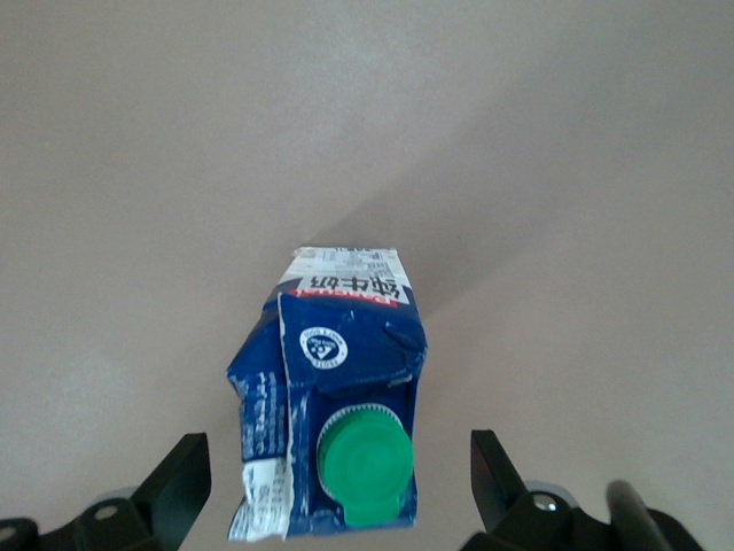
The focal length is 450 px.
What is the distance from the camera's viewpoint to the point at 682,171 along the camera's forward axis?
0.331 m

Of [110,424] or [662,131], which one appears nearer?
[662,131]

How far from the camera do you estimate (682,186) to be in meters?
0.334

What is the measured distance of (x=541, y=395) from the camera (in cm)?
36.7

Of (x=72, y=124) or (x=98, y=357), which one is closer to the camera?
(x=72, y=124)

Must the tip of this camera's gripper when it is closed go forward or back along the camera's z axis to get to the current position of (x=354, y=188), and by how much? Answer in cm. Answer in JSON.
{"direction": "forward", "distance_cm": 16.0}

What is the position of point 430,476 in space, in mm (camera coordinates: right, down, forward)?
(52, 171, 380)

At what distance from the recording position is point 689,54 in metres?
0.313

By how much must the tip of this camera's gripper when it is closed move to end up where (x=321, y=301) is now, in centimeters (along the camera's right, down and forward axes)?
(-0.8, -5.0, 1.5)

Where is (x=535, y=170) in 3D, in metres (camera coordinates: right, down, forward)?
(0.122, -0.079, 0.326)

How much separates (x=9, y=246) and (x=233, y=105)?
0.639 feet

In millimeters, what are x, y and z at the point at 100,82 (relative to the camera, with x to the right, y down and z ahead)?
(-184, -133, 299)

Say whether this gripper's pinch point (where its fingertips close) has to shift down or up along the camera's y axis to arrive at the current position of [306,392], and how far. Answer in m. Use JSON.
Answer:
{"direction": "up", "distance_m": 0.023}

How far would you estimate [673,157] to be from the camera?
12.93 inches

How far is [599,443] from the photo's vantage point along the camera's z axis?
1.248 ft

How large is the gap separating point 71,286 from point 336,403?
11.17 inches

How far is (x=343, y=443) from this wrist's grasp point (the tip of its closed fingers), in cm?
2.2

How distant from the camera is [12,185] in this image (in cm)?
31.2

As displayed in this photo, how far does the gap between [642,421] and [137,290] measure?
42.8 cm

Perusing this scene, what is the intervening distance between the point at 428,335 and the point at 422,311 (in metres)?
0.021

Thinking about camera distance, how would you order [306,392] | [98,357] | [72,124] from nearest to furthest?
[306,392], [72,124], [98,357]

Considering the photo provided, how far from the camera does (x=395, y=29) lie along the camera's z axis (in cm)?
30.1

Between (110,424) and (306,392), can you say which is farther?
(110,424)

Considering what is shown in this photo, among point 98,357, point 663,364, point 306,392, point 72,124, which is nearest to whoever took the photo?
point 306,392

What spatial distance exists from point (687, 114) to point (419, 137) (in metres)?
0.198

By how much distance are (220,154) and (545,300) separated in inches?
10.56

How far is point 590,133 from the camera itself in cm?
32.2
